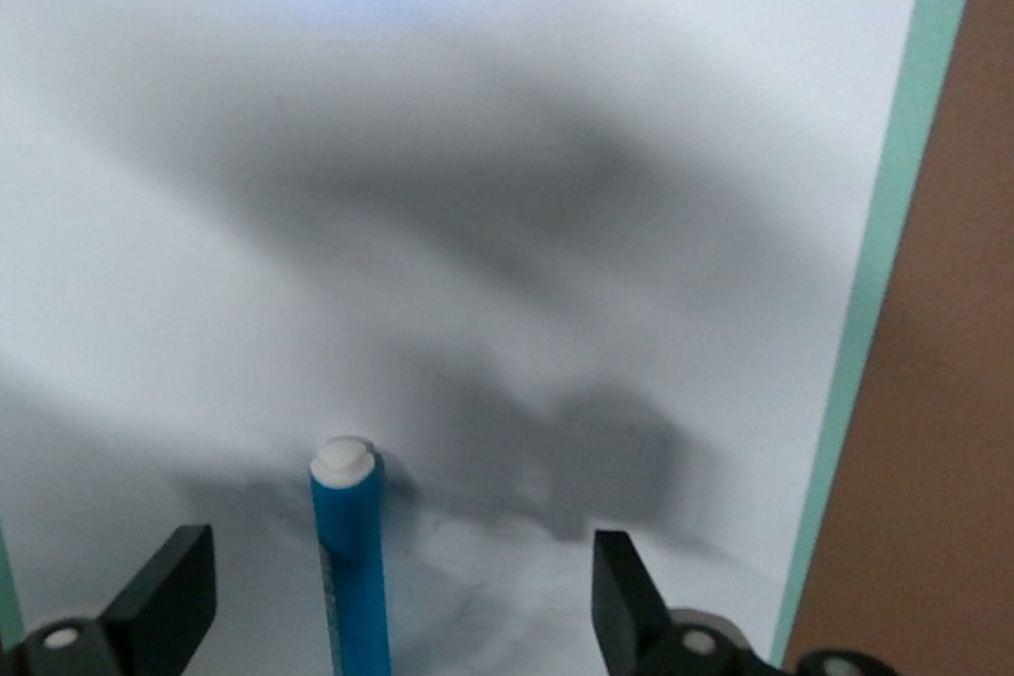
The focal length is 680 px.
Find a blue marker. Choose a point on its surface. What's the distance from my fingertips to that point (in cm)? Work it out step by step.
Where the fingertips would meet: at (410, 550), depth ≈ 16.4 cm
Blue marker: at (354, 580), depth ≈ 16.4 cm
Ahead = object depth - fingertip depth = 16.4 - 16.4 = 0.0 cm
Right of the fingertips ≈ -1.3 cm
Down from the fingertips ≈ 0.7 cm
Total distance = √(ahead² + right² + down²) = √(0.0² + (-1.3)² + 0.7²) = 1.5 cm
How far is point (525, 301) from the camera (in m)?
0.15
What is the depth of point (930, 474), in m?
0.16
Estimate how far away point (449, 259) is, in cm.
15.2
